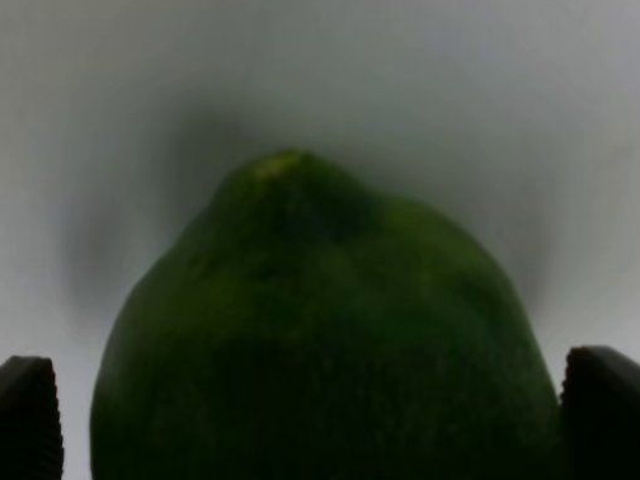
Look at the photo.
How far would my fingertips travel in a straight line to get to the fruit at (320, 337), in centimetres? 3.4 centimetres
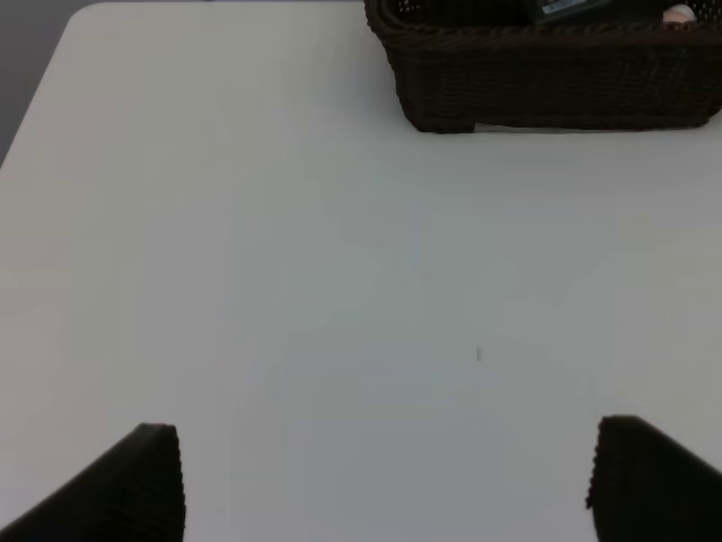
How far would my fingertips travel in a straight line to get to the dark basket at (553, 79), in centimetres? 42.9 centimetres
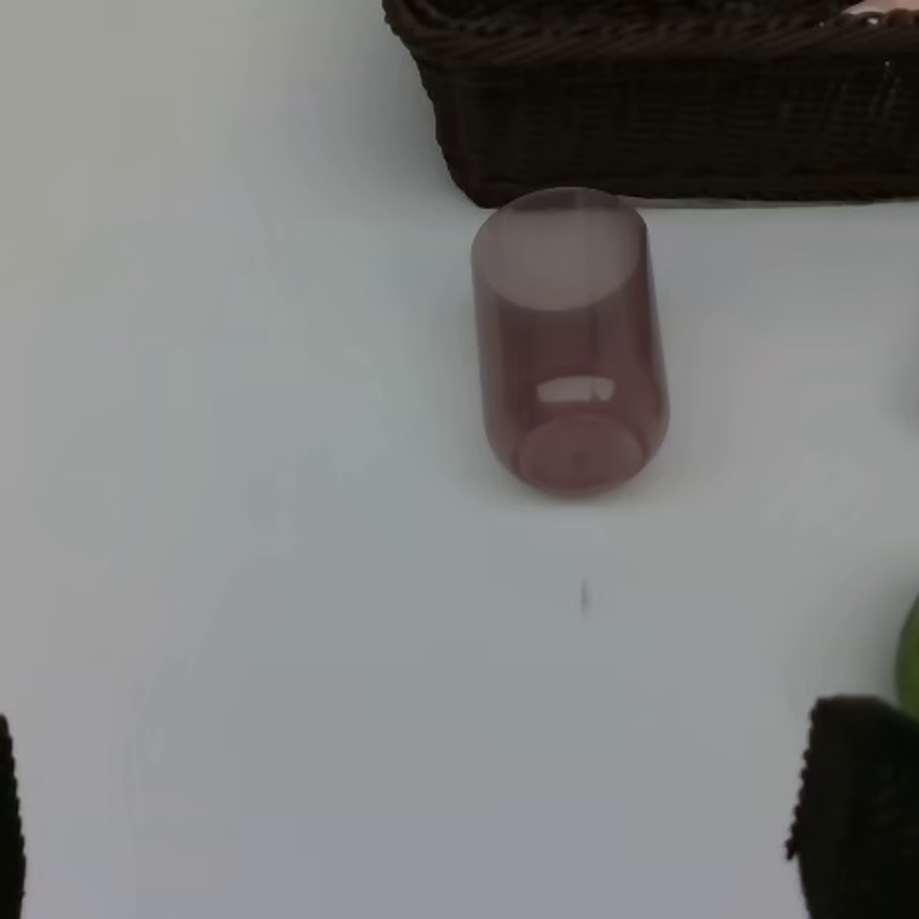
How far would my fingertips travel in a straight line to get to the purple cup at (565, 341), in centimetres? 28.7 centimetres
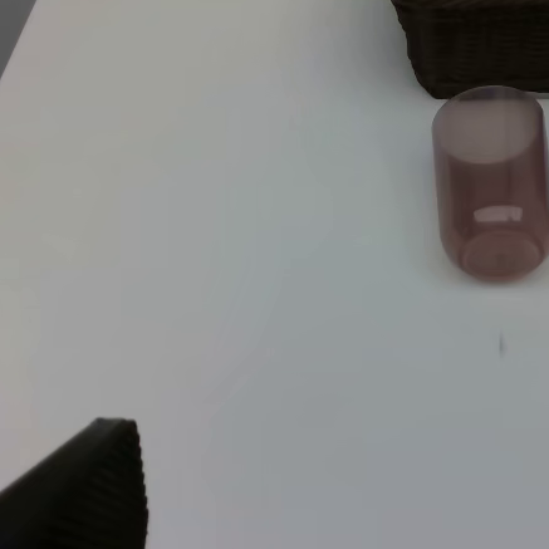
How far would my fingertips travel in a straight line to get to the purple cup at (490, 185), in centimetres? 28.6 centimetres
